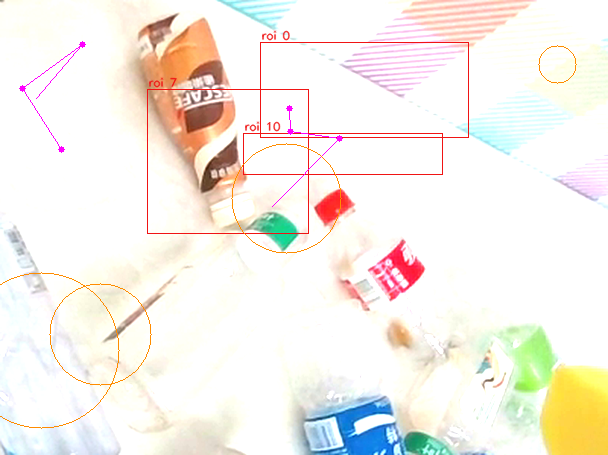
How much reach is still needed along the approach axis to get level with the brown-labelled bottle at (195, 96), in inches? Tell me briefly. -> The brown-labelled bottle at (195, 96) is 13.9 inches ahead.
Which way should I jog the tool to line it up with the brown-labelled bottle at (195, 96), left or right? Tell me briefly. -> I'm going with left.
